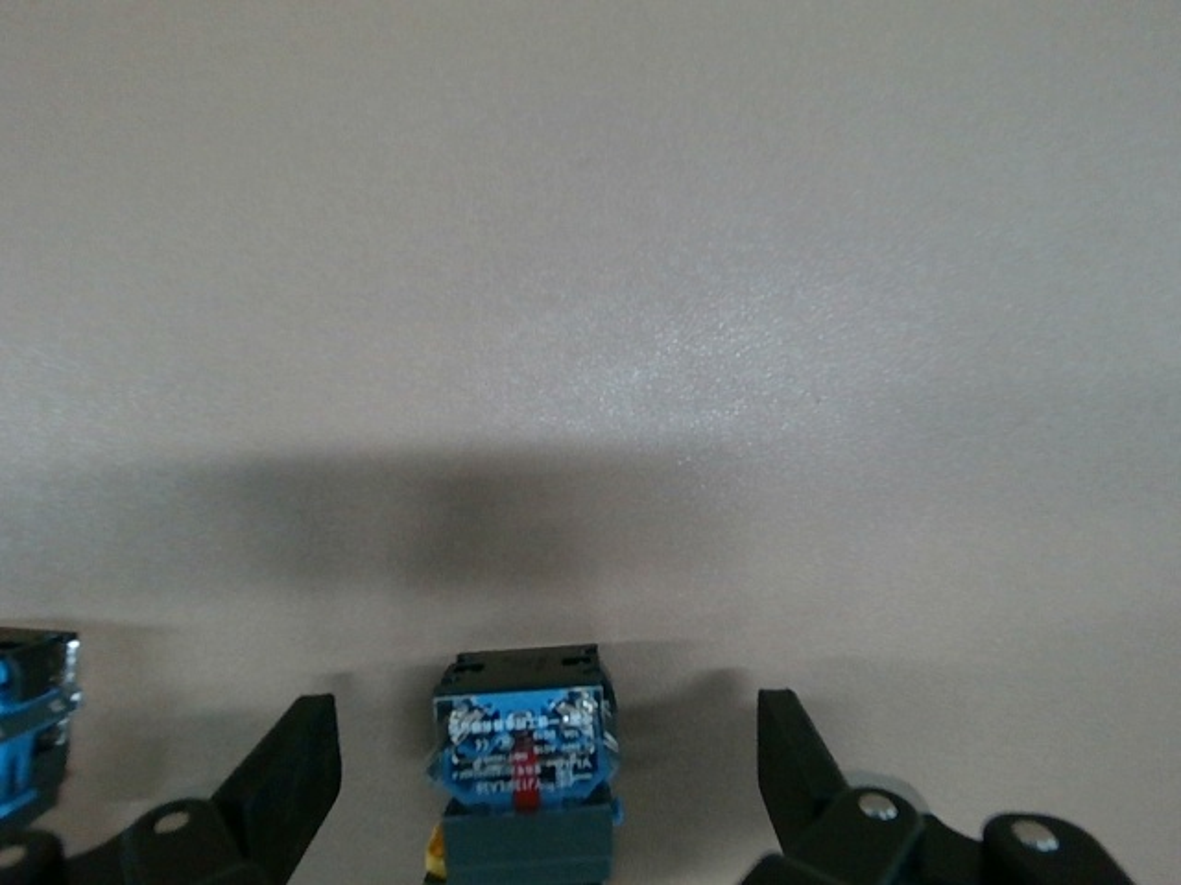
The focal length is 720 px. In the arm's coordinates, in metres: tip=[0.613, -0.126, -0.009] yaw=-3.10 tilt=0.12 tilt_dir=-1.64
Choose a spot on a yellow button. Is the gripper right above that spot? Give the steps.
Yellow button: at (521, 767)
Spot straight below the gripper: (547, 705)
Gap right in the image ~ -0.005 m
Gap up in the image ~ -0.005 m
Image right, in the arm's axes = (cos(yaw), sin(yaw)) = (cos(-3.10), sin(-3.10)) = (-0.999, -0.042)
Image up, in the arm's axes = (-sin(yaw), cos(yaw)) = (0.042, -0.999)
Move = gap right * image right + gap up * image up = -0.005 * (-0.999, -0.042) + (-0.005) * (0.042, -0.999) = (0.005, 0.005) m
Goal = tip + move = (0.613, -0.126) + (0.005, 0.005) = (0.618, -0.121) m
Distance to move = sqrt(0.005**2 + 0.005**2) = 0.007 m
Lined up (within 0.02 m)? 0.007 < 0.02, so yes
